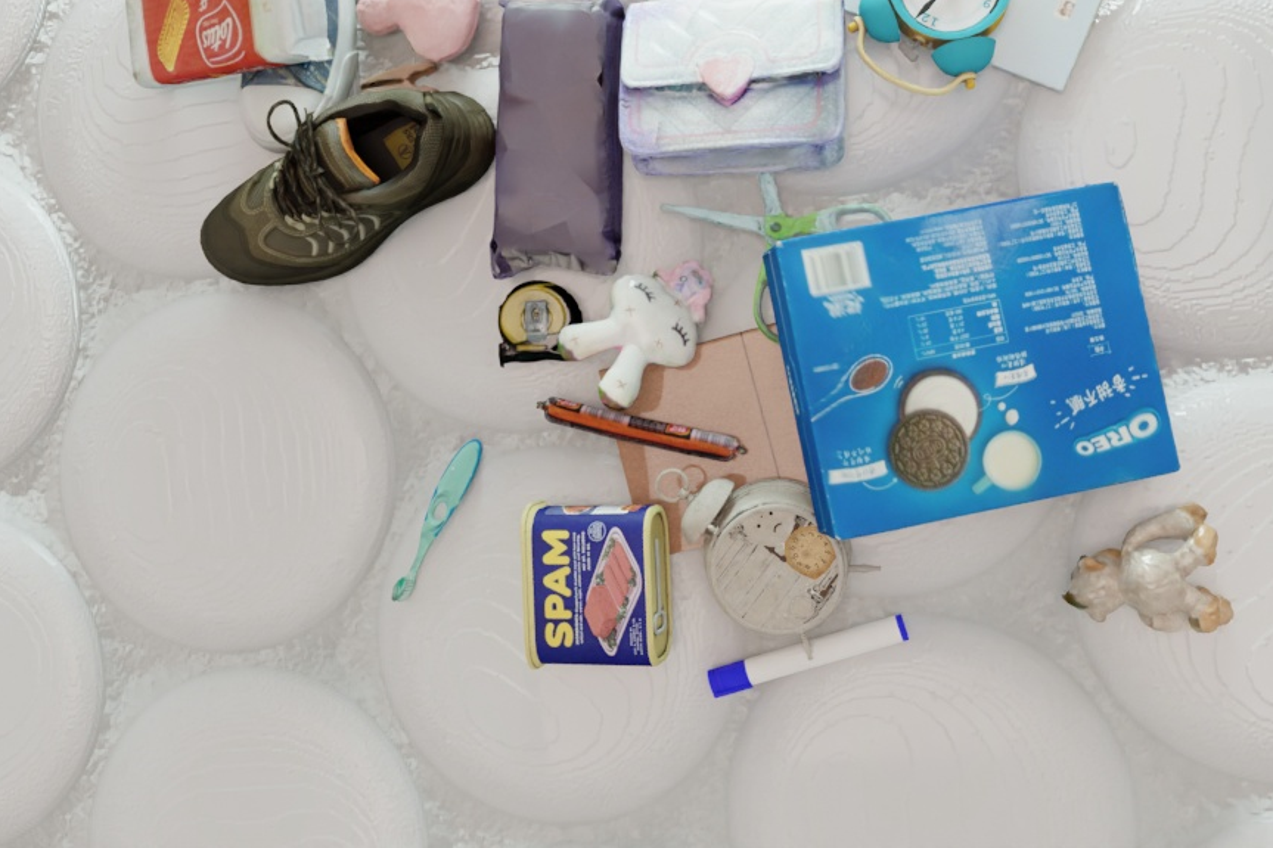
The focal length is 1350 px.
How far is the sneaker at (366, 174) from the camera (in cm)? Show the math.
Edge pixels: (219, 273), (470, 98)
Actual size across the line of sight ≈ 21.8 cm
Size in the image = √((470 − 219)² + (273 − 98)²) = 306 px
Distance from the camera = focal length × actual size / size in the image = 1350 × 21.8 / 306 = 96.2 cm
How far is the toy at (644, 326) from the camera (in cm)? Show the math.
Edge pixels: (573, 360), (691, 261)
Actual size across the line of sight ≈ 10.9 cm
Size in the image = √((691 − 573)² + (360 − 261)²) = 154 px
Distance from the camera = focal length × actual size / size in the image = 1350 × 10.9 / 154 = 95.6 cm
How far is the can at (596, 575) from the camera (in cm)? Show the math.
Edge pixels: (596, 506), (596, 665)
Actual size across the line of sight ≈ 11.2 cm
Size in the image = 665 − 506 = 159 px
Distance from the camera = focal length × actual size / size in the image = 1350 × 11.2 / 159 = 95.1 cm
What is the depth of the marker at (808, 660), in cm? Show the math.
Edge pixels: (708, 686), (905, 626)
Actual size across the line of sight ≈ 14.4 cm
Size in the image = √((905 − 708)² + (686 − 626)²) = 206 px
Distance from the camera = focal length × actual size / size in the image = 1350 × 14.4 / 206 = 94.4 cm
